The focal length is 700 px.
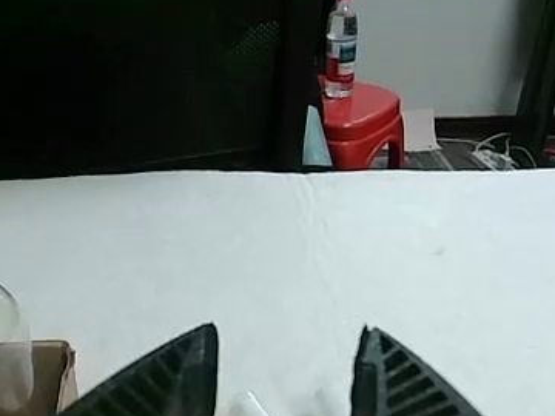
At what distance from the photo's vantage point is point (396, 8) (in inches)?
64.85

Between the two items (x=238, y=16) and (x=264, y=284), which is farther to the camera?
(x=238, y=16)

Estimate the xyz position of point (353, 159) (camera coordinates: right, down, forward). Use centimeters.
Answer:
(14.6, -9.3, 135.8)

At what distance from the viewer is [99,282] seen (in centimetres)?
36.6

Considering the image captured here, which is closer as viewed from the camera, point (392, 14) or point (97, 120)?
point (97, 120)

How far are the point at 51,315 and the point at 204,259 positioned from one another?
0.09m

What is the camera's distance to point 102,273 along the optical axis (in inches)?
14.67

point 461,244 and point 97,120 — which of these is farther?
point 97,120

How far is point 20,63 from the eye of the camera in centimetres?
55.0

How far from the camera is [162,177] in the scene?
1.527 feet

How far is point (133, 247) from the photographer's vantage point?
0.39 m

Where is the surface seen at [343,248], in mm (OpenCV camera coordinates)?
(37, 23, 398)

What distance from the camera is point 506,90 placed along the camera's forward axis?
177.0cm

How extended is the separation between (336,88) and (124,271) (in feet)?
3.53

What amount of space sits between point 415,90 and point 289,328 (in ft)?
4.91

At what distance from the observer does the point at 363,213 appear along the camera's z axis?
1.417ft

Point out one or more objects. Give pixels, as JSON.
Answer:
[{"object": "black mesh chair", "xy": [60, 25]}]

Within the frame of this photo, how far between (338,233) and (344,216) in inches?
0.81
